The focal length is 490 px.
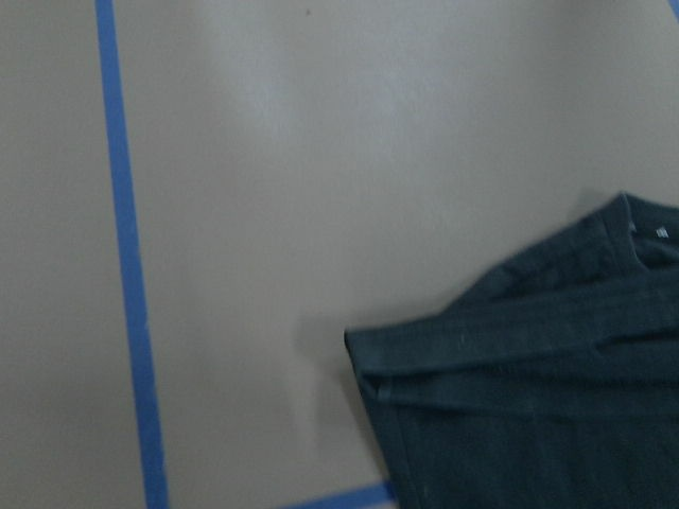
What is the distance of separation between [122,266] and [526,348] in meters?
0.207

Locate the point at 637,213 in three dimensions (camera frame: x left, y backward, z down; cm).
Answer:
(-17.5, -29.1, -2.6)

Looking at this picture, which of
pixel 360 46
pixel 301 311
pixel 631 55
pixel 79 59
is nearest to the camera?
pixel 301 311

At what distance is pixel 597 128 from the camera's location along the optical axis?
31.5 centimetres

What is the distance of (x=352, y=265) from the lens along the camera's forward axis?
262mm

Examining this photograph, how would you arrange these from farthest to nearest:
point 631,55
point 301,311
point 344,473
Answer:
point 631,55
point 301,311
point 344,473

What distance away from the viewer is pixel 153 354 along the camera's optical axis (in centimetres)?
23.3

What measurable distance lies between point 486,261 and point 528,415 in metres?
0.083

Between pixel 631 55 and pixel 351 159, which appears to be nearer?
pixel 351 159

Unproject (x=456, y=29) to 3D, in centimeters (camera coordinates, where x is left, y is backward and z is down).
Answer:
(-7.7, -32.5, -15.1)

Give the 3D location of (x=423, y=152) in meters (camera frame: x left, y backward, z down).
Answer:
(-0.049, -0.291, -0.062)

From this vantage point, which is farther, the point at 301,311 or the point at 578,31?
the point at 578,31

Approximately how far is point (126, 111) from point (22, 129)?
0.053 metres

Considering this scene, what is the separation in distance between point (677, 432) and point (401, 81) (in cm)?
24.4

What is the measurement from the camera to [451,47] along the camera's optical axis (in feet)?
1.047

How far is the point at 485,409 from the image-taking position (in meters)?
0.241

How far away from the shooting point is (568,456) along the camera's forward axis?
24.0 centimetres

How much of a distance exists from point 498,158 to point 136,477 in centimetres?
25.5

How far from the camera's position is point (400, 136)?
0.958ft

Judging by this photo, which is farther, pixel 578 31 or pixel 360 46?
pixel 578 31

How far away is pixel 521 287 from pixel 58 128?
262 mm

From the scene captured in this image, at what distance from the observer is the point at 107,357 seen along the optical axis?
0.755ft

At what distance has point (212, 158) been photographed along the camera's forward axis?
27.0cm
